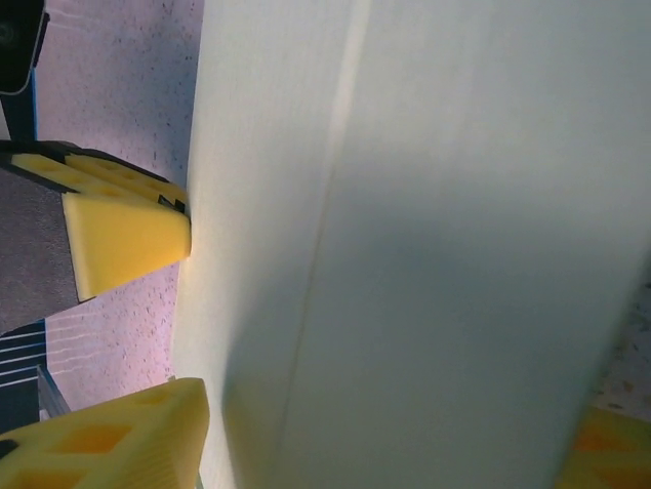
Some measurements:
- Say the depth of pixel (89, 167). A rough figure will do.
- 15 cm
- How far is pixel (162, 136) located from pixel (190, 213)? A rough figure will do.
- 12 cm
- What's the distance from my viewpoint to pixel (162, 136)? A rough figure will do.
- 24 cm
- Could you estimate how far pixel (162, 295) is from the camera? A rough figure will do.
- 26 cm
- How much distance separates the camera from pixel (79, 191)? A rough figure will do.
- 12 cm
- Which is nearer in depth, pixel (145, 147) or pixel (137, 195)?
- pixel (137, 195)
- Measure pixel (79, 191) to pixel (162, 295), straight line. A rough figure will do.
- 15 cm
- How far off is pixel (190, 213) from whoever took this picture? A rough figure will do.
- 15 cm
